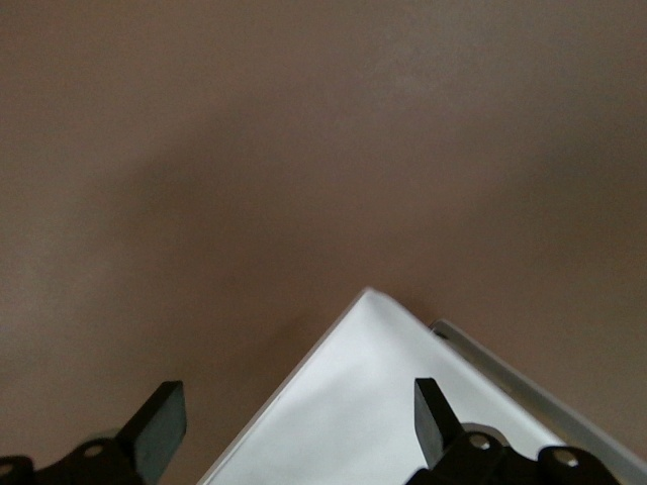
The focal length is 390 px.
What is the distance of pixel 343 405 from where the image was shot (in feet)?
0.778

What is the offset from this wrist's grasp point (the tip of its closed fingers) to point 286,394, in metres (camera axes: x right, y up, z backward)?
(-0.013, -0.031, -0.073)

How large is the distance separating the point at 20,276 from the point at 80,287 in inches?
2.50

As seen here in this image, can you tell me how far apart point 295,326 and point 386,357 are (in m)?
0.224

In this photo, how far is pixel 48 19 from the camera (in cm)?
39.4

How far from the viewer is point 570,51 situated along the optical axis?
432 millimetres

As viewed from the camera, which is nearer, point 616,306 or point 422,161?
point 422,161

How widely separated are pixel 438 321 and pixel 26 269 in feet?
1.506

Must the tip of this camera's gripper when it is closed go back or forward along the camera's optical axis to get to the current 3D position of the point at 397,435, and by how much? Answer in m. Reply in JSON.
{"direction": "forward", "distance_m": 0.074}

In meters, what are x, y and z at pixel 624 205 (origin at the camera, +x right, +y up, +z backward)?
(0.350, 0.045, -0.454)

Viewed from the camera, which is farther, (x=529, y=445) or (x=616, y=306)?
(x=616, y=306)

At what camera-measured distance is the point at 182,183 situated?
1.378 ft

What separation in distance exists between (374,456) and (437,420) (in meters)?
0.143

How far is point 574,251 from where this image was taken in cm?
45.6

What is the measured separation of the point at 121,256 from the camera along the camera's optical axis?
423 millimetres

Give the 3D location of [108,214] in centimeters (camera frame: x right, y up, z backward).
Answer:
(-23.4, 3.2, -41.8)

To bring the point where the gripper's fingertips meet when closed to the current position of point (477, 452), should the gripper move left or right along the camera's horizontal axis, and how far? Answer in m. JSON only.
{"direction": "right", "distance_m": 0.050}

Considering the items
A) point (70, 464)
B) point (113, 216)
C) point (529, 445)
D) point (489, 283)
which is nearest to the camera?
point (70, 464)

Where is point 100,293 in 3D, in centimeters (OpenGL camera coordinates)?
(-24.7, -5.4, -42.6)

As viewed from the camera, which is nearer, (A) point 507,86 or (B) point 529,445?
(B) point 529,445

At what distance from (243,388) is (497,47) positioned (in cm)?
47.6

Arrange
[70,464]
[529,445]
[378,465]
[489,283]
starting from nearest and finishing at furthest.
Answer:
[70,464]
[529,445]
[378,465]
[489,283]

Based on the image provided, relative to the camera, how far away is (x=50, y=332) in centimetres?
42.7

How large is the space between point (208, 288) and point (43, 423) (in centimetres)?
24.2

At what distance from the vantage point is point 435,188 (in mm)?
439

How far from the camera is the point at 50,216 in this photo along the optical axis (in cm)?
41.5

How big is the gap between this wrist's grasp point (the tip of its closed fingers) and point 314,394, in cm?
7.9
